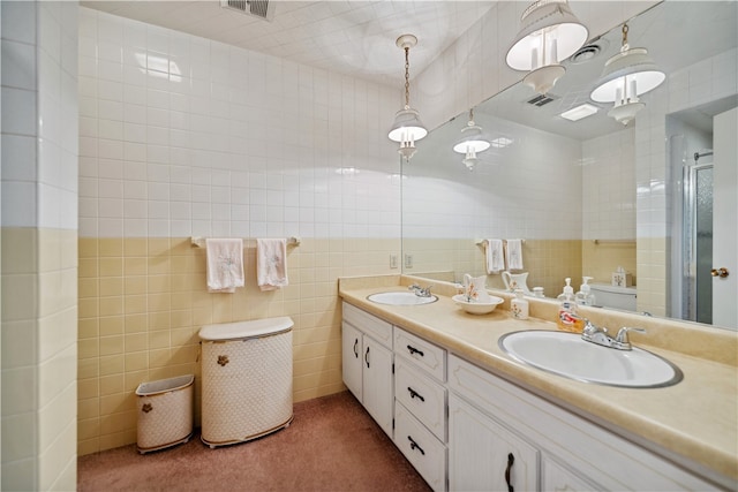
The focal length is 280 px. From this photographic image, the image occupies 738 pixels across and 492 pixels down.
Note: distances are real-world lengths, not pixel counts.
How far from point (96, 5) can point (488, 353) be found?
2.64 meters

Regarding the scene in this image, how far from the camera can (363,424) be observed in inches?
71.8

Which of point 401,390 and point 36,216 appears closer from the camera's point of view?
point 36,216

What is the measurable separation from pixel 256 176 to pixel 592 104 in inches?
75.7

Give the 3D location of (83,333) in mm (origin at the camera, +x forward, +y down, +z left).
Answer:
(1554, 492, 1602)

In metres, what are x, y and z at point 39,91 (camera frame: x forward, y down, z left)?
(0.65, -0.37, 0.78)

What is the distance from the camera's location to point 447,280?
216cm

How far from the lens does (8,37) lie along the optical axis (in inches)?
25.0

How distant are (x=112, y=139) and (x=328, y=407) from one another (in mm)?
2187

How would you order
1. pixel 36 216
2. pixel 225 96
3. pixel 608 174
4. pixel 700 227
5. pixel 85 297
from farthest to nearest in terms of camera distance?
pixel 225 96
pixel 85 297
pixel 608 174
pixel 700 227
pixel 36 216

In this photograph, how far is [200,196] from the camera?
180 cm

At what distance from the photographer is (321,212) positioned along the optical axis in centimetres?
214

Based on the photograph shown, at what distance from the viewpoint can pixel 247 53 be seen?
1.94 m

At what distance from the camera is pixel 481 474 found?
38.3 inches

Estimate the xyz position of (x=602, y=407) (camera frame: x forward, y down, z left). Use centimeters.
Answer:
(63, 37, -53)

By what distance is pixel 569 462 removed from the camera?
2.35ft

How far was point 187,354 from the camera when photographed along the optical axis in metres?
1.78

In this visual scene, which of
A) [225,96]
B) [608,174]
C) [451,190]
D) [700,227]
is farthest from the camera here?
[451,190]

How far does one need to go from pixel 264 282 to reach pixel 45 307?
1.21 m

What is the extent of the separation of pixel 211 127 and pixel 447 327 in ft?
6.26

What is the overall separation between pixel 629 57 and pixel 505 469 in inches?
61.6

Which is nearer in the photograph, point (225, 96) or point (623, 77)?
point (623, 77)
